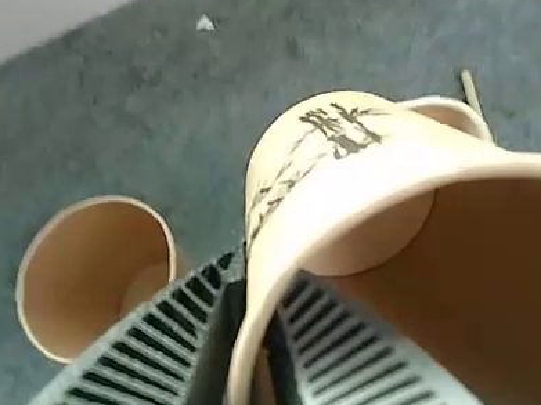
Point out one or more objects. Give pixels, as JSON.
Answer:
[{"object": "tan bamboo-printed paper cup", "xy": [494, 293]}]

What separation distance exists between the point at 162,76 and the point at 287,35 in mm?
90

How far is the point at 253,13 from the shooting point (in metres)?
0.433

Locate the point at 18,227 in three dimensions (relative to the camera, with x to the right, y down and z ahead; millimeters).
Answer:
(-161, 16, 406)

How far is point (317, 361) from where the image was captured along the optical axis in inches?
3.80

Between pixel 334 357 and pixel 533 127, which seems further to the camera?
pixel 533 127

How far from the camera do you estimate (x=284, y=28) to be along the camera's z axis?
42.3 centimetres

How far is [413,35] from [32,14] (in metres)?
0.265

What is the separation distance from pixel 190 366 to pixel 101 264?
0.254m

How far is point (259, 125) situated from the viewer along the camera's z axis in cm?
39.9

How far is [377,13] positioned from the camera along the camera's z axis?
41.3 centimetres

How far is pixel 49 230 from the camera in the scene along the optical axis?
0.295 meters

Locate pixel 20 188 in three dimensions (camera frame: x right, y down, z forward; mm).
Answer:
(-165, -9, 417)

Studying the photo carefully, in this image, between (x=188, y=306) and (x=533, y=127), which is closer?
(x=188, y=306)

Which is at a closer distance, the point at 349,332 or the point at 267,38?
the point at 349,332

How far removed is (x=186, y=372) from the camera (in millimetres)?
99

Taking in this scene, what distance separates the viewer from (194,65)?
1.399ft

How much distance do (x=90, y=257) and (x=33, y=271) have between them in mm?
41
